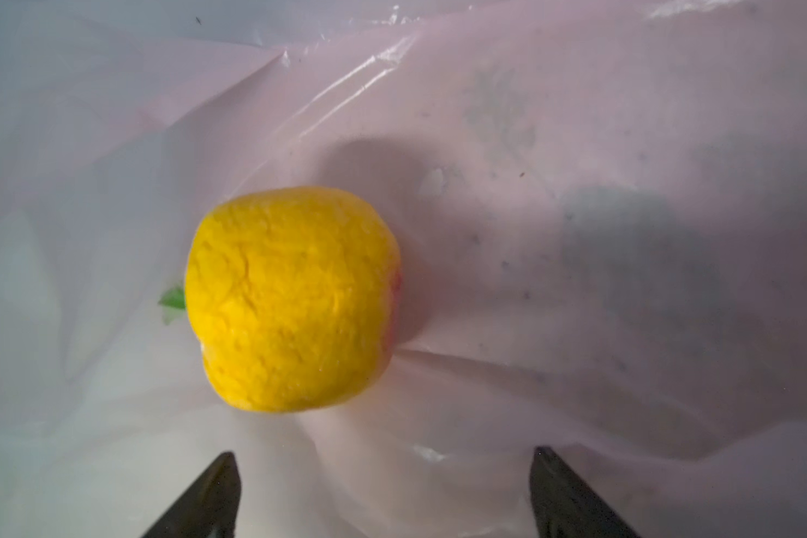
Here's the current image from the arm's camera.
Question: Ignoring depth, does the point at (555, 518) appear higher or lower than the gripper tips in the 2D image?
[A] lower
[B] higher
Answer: A

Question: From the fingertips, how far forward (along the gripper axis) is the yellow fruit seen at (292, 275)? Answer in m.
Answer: 0.017 m.

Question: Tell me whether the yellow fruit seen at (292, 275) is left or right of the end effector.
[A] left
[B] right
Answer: A

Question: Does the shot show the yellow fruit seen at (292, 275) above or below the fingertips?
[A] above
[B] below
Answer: A

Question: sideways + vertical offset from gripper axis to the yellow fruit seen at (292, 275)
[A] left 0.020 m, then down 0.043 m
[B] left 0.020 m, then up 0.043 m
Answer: B

